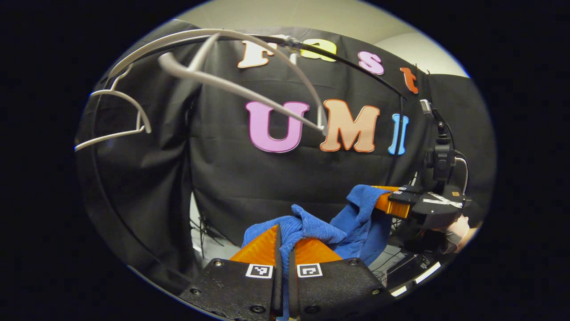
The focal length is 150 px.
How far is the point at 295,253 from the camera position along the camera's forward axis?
8.6 cm

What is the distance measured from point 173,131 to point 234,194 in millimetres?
513

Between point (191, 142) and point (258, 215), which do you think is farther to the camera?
point (258, 215)

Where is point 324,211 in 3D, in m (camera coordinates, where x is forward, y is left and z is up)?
(0.787, -0.236, -0.330)

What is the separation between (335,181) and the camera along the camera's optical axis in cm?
72.8

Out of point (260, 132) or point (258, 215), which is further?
point (258, 215)

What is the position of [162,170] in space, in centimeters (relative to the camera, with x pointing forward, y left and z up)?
(47.8, 56.5, -3.7)

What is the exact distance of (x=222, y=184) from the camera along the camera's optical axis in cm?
73.9

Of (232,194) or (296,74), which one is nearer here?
(296,74)

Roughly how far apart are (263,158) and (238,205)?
360 mm

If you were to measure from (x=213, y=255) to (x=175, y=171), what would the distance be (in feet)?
2.945

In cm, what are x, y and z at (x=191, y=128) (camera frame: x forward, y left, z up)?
(64.9, 51.9, 22.0)

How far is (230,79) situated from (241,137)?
1.281 feet

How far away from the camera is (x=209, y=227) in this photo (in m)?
0.913

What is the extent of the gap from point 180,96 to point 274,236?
0.801 m

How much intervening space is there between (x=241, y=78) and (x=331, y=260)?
0.832 m

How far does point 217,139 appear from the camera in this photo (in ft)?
2.218

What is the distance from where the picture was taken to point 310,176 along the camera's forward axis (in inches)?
28.34

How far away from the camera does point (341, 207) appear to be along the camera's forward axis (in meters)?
0.778

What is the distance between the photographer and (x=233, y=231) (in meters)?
0.863

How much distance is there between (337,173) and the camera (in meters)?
0.714
